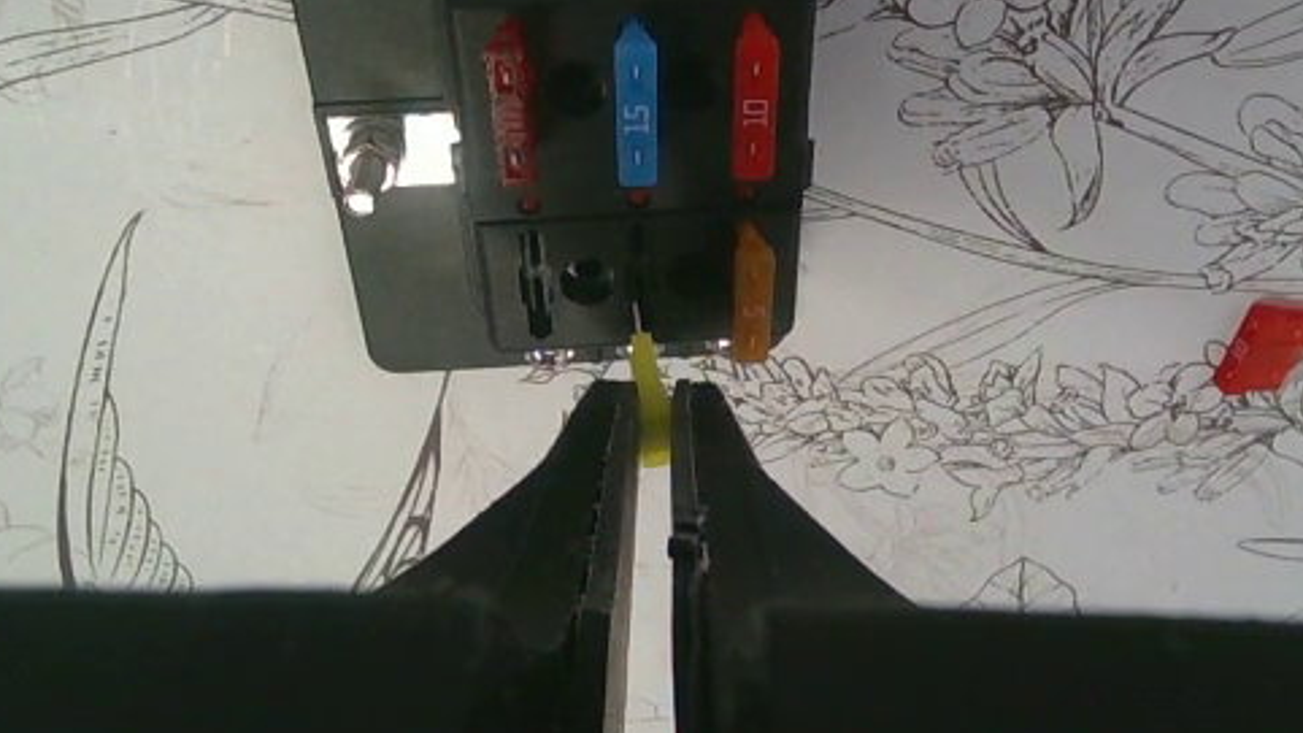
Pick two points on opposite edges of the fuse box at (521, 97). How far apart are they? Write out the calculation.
Real span ~ 7.0 cm
Opposite edges: (313, 104), (805, 88)
Span in the image = sqrt((805 - 313)**2 + (104 - 88)**2) = 492 px
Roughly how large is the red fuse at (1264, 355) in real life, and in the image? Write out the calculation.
Real span ~ 1.9 cm
Opposite edges: (1243, 394), (1292, 306)
Span in the image = sqrt((1292 - 1243)**2 + (394 - 306)**2) = 101 px
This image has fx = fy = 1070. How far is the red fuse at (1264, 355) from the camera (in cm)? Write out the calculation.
Distance = focal length * real span / span in the image = 1070 * 1.9 / 101 = 20.1 cm
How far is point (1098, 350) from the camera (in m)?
0.196
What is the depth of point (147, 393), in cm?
18.5
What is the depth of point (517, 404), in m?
0.193
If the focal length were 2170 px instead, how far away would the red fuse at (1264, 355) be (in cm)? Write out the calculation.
Distance = focal length * real span / span in the image = 2170 * 1.9 / 101 = 40.8 cm
